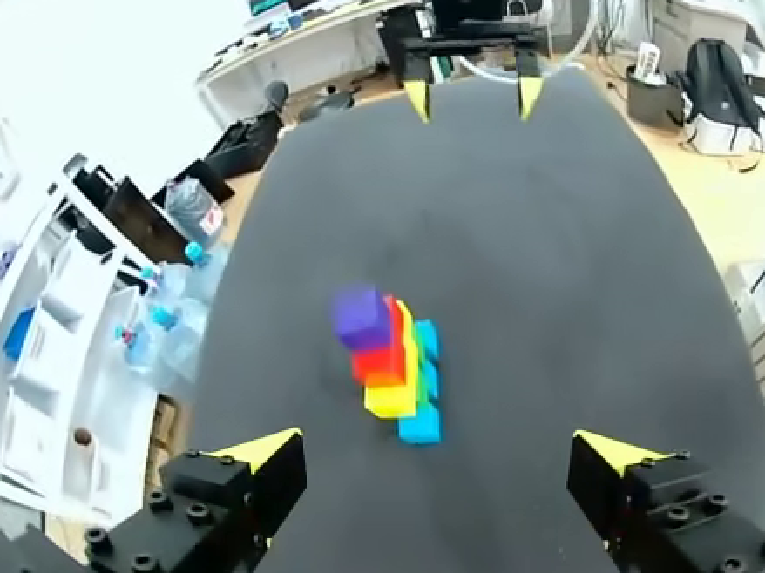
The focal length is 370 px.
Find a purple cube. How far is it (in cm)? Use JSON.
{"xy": [361, 316], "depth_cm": 22.9}
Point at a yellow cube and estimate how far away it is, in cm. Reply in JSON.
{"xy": [392, 403], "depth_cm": 25.9}
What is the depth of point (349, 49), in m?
2.510
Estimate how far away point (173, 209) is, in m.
1.616
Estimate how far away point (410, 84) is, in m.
0.300
